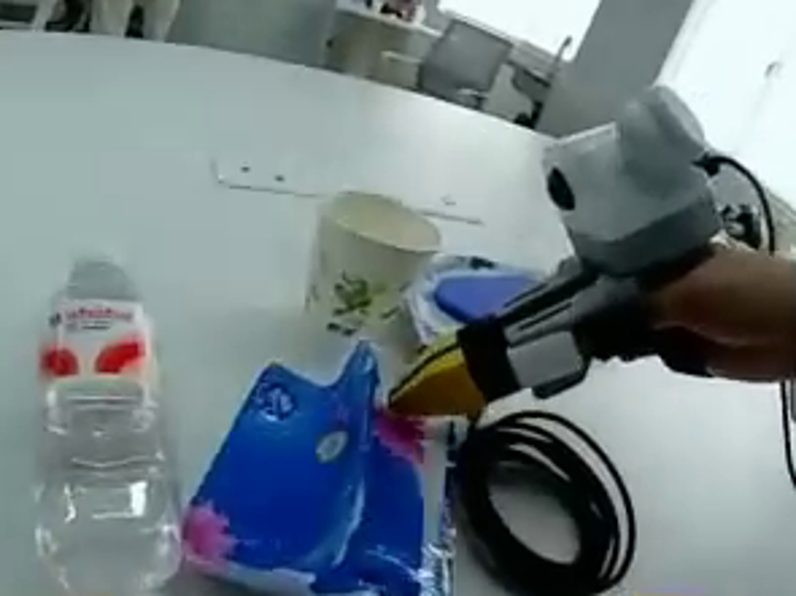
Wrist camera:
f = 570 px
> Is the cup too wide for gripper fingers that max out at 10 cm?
No.
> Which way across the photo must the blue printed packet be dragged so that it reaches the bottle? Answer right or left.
Left.
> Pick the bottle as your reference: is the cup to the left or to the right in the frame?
Right.
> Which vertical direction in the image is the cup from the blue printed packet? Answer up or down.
Up.
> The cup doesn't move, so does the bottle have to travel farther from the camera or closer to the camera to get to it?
Farther.
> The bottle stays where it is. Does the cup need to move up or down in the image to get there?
Down.
